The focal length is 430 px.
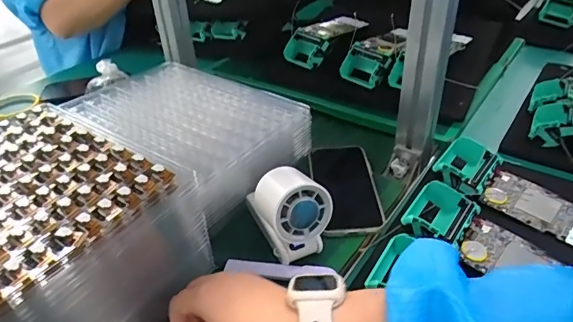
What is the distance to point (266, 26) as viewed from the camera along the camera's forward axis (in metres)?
0.902

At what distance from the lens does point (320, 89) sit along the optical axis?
0.755 metres

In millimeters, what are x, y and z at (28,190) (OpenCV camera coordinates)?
(-208, 24, 346)

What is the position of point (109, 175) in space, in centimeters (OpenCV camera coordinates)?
(-14.7, 1.2, 35.9)

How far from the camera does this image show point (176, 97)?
62.8 cm

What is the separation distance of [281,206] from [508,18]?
2.278 feet

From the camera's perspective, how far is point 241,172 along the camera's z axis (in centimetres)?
51.5

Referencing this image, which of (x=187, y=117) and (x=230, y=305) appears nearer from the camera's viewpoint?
(x=230, y=305)

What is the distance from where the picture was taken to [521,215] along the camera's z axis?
48.9 cm

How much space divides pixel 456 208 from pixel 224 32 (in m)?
0.627

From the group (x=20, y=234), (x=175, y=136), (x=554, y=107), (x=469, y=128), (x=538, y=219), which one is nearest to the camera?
(x=20, y=234)

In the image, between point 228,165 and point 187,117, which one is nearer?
point 228,165

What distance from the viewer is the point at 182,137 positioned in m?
0.546

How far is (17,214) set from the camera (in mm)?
325

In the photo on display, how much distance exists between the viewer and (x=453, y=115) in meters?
0.628

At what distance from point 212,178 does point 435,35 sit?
0.295 metres

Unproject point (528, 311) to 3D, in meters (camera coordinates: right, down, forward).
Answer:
(0.157, 0.098, 0.279)

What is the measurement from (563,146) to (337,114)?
1.050 ft

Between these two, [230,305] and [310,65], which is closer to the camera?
[230,305]

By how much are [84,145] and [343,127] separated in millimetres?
398

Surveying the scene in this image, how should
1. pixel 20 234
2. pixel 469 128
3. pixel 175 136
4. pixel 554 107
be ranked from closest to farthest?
pixel 20 234 → pixel 175 136 → pixel 554 107 → pixel 469 128

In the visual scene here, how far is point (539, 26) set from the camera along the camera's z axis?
902mm

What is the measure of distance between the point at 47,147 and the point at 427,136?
0.424m
